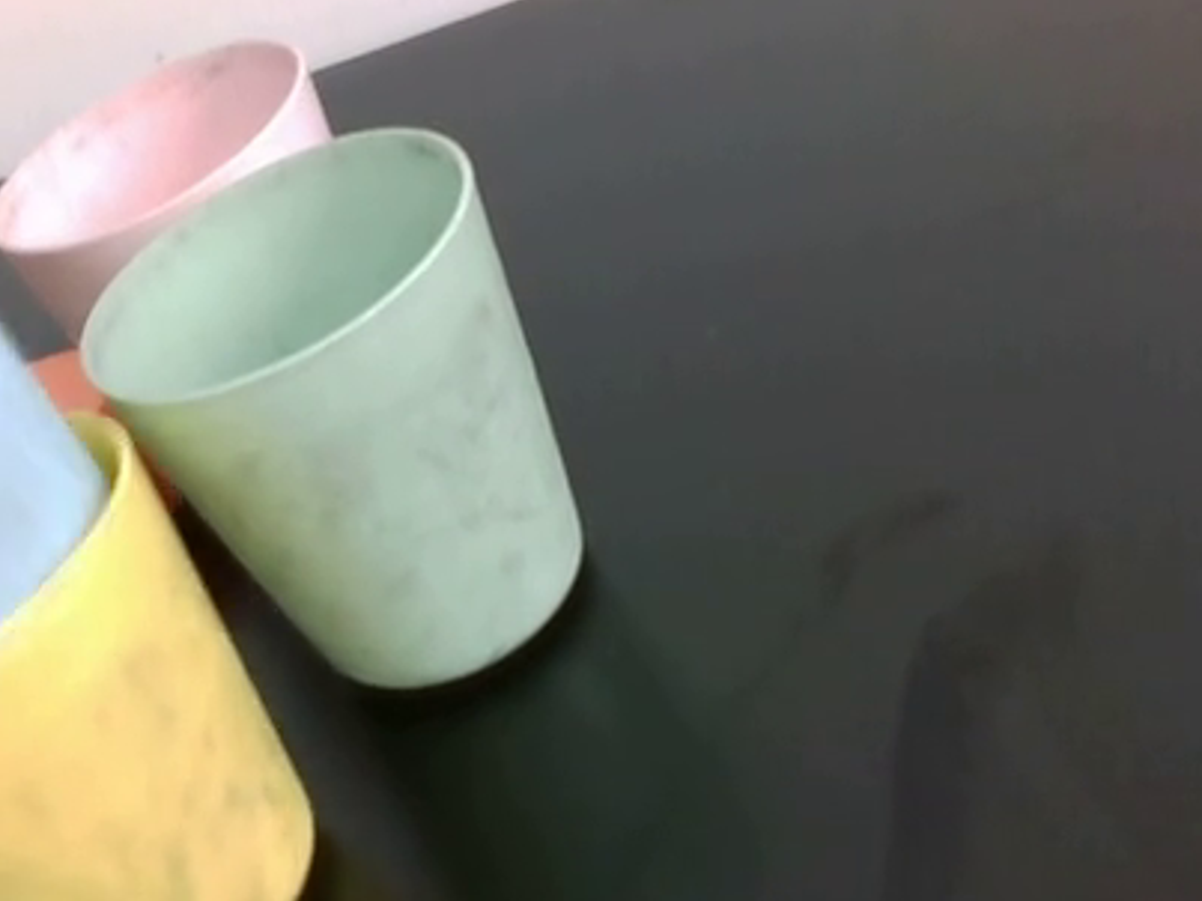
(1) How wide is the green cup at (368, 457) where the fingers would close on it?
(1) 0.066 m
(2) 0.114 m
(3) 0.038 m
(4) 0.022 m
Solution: 1
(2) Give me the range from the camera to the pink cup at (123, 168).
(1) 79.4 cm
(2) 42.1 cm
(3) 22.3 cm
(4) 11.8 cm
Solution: 2
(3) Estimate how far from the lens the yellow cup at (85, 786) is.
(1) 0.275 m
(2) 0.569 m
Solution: 1
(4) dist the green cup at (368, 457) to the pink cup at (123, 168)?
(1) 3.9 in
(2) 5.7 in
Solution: 2
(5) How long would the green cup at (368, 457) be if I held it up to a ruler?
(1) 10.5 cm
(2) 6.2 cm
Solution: 1
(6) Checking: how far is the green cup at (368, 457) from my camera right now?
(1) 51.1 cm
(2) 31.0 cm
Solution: 2
